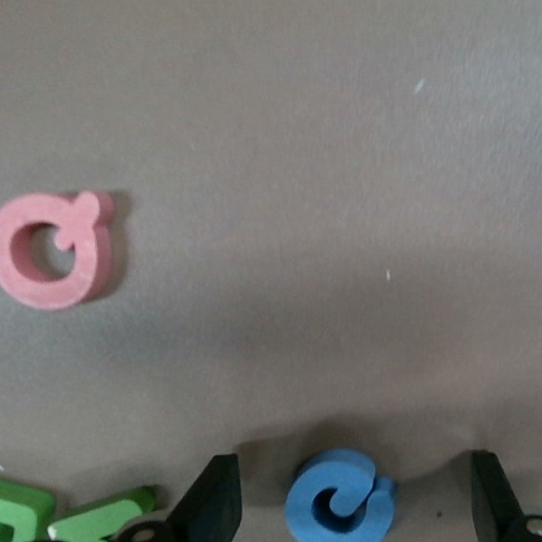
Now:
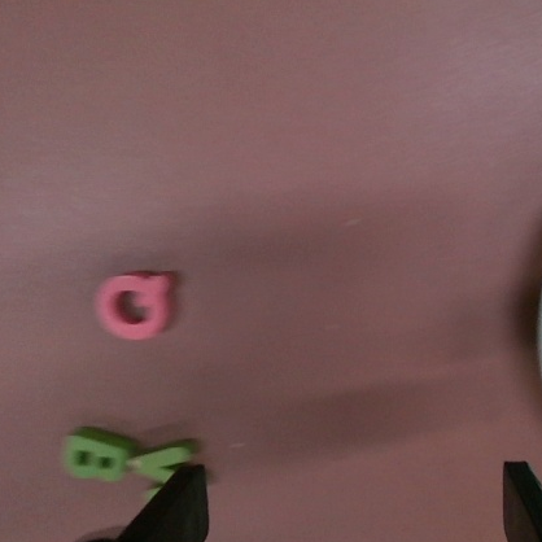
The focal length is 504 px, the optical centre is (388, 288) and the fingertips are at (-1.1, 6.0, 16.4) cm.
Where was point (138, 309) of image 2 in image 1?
[58, 256]
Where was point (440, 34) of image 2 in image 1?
out of view
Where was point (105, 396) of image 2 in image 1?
[6, 415]
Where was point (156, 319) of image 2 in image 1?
[86, 275]
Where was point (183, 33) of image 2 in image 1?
out of view
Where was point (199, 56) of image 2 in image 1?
out of view
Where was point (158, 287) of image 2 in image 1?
[91, 215]
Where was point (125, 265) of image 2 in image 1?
[38, 182]
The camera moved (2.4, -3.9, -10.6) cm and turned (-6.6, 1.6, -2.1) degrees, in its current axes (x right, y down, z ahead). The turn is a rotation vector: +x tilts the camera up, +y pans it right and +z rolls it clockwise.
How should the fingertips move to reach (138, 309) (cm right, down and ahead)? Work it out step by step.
Same point in image 1: (58, 256)
Lens distortion: small
Corrected for the turn = (58, 256) rotated by (6.6, -1.6, 2.1) degrees = (35, 183)
Parallax in y = 183 − 309 = -126 px
Pixels from centre = 183 − 288 = -105 px
Depth = (focal length × move down − pixels from centre × move ahead) / parallax = (504 × (-3.9) − (-105) × (-10.6)) / (-126) = (-1965.6 − 1113) / (-126) = -3078.6 / (-126) = 24.4 cm
Right of the camera = (x − centre x) × depth / focal length = (138 − 388) × 24.4 / 504 = -12.1 cm
Down from the camera = (y − centre y) × depth / focal length = (309 − 288) × 24.4 / 504 = 1.0 cm
Offset = (right, down, depth) − fingertips = (-12.1, 1.0, 24.4) − (-1.1, 6.0, 16.4) = (-11.0, -5.0, 8.0) cm
Between the fingers? no
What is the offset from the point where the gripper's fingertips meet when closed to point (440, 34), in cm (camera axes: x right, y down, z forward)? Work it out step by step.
Same point in image 1: out of view, so can't triangulate
Depth ≈ 21.5 cm
Right of the camera ≈ 2.2 cm
Down from the camera ≈ -11.0 cm
Offset = (right, down, depth) − fingertips = (2.2, -11.0, 21.5) − (-1.1, 6.0, 16.4) = (3.3, -17.0, 5.1) cm
Between the fingers? no
